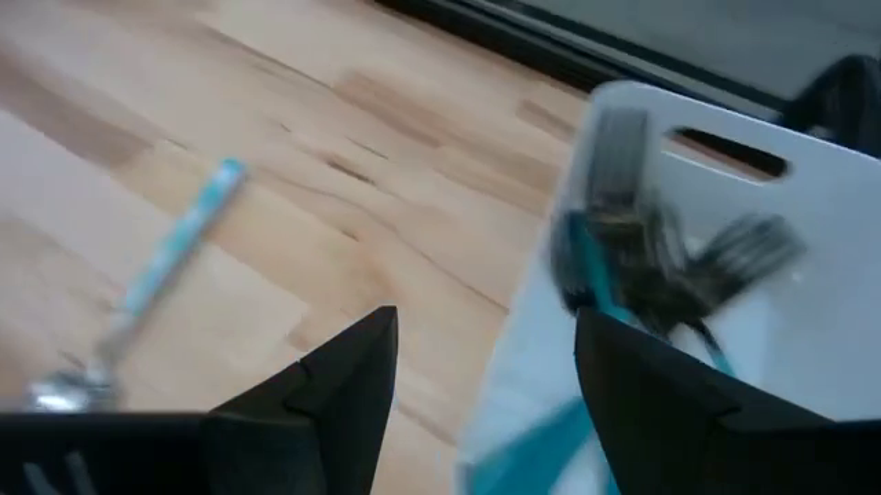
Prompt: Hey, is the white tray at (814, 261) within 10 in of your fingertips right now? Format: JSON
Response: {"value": true}

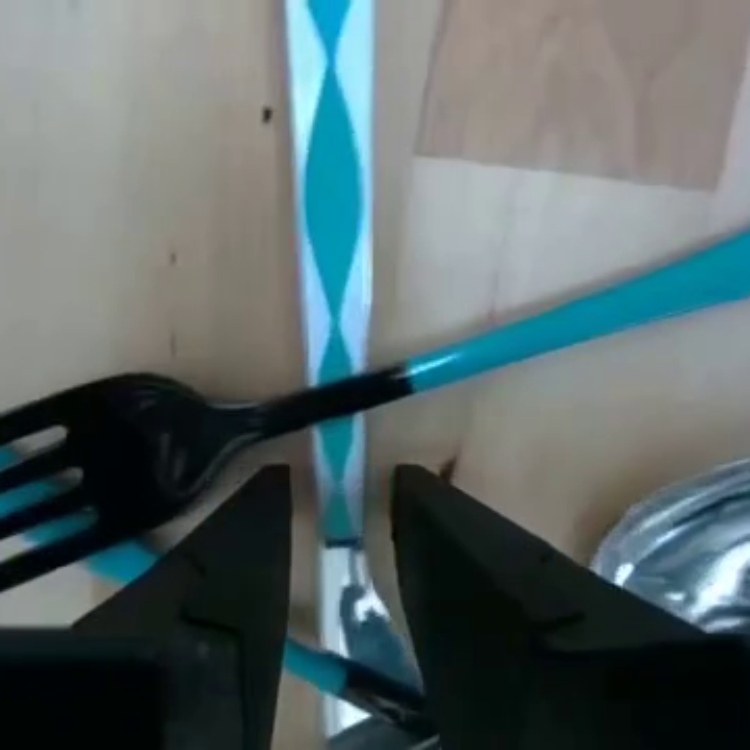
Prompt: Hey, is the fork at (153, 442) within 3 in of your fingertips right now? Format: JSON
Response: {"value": true}

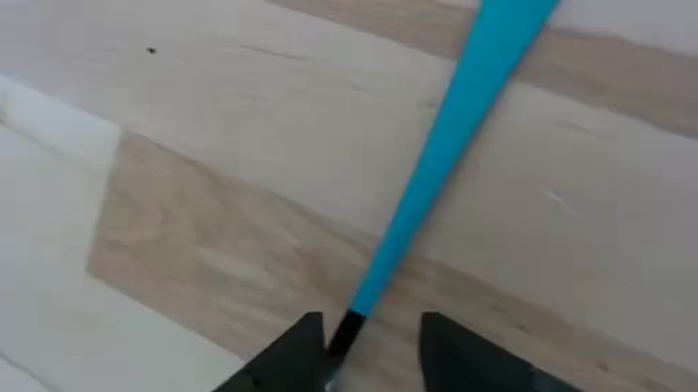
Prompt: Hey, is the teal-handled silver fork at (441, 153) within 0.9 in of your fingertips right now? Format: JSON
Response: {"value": false}

